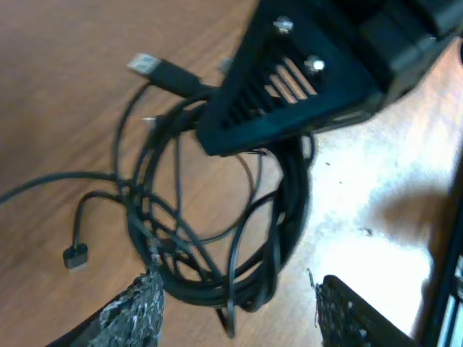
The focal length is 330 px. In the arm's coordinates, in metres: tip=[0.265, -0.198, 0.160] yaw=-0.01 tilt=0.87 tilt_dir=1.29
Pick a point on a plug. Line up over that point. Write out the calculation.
Plug: at (74, 255)
Where the gripper would land: (211, 293)
Error right in the picture ≈ -0.076 m
Error up in the picture ≈ 0.026 m
Picture right, in the arm's axes = (cos(yaw), sin(yaw)) = (cos(-0.01), sin(-0.01)) = (1.000, -0.010)
Picture up, in the arm's axes = (-sin(yaw), cos(yaw)) = (0.010, 1.000)
Move = error right × picture right + error up × picture up = -0.076 × (1.000, -0.010) + 0.026 × (0.010, 1.000) = (-0.076, 0.027) m
Target = tip + move = (0.265, -0.198) + (-0.076, 0.027) = (0.189, -0.171) m
Length of the move = √((-0.076)² + 0.027²) = 0.081 m
Lined up to begin with (within 0.02 m)? 0.081 ≥ 0.02, so no
